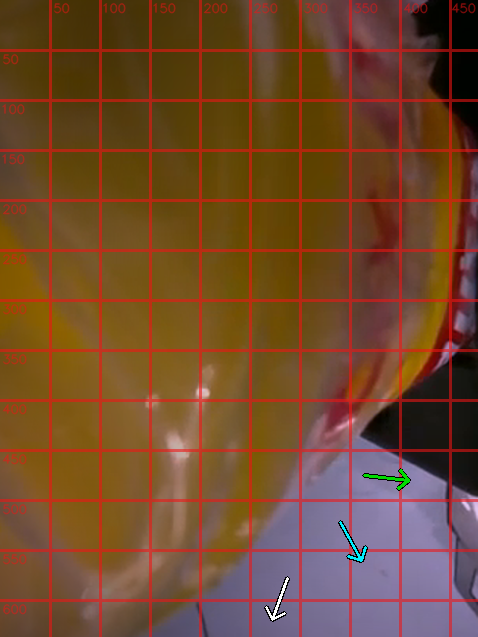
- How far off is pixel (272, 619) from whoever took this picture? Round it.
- 4 ft.
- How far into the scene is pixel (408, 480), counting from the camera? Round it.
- 4 ft.
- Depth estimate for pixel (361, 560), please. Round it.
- 4 ft.
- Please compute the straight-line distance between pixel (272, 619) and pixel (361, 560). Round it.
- 1 ft.
